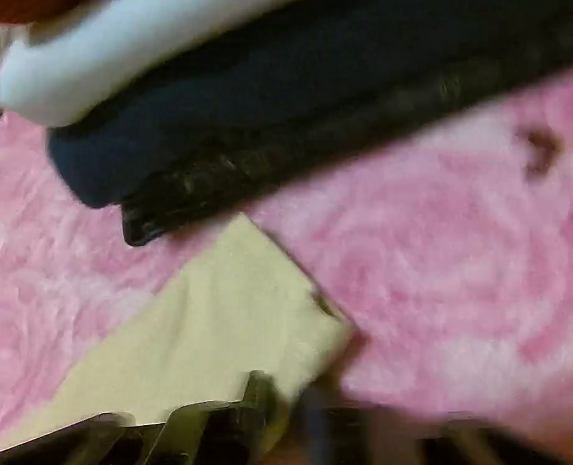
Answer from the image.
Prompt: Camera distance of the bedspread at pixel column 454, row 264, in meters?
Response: It's about 0.158 m away.

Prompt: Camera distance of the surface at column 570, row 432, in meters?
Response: It's about 0.110 m away.

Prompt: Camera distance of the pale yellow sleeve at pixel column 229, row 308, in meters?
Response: It's about 0.180 m away.

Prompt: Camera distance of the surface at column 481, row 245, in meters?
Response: It's about 0.158 m away.

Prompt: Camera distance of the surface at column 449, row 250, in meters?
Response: It's about 0.162 m away.

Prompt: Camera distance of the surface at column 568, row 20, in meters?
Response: It's about 0.168 m away.

